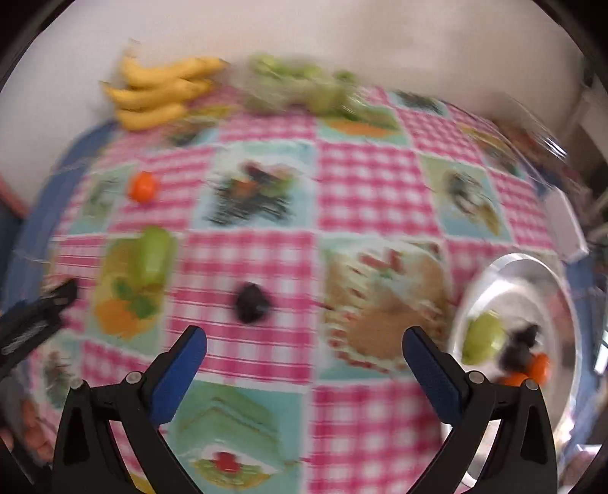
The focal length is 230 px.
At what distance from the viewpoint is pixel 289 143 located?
0.245 meters

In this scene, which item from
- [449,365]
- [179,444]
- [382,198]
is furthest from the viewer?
[382,198]

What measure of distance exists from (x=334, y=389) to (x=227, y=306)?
10.4 cm

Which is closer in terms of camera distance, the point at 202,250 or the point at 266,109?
the point at 202,250

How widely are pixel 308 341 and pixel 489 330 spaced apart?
0.140 m

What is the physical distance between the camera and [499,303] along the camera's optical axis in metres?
0.166

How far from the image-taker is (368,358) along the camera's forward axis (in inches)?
6.23

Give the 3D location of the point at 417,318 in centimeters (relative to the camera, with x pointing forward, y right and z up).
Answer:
(16.9, 9.2, -4.6)

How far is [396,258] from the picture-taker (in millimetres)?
189

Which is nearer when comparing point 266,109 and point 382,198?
point 382,198

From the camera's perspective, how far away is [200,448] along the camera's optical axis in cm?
12.6

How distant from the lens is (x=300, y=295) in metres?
0.179

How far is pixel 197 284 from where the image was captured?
18.3 centimetres

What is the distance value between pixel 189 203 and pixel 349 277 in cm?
17.4

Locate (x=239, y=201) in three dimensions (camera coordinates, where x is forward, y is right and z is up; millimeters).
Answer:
(216, -62, 58)

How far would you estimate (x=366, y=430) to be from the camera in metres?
0.135

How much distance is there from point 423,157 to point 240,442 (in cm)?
34.4

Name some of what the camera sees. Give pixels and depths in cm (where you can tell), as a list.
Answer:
- mango [154,253]: 16.5 cm
- plum [252,302]: 15.6 cm
- green fruit [484,336]: 12.7 cm
- silver plate [551,281]
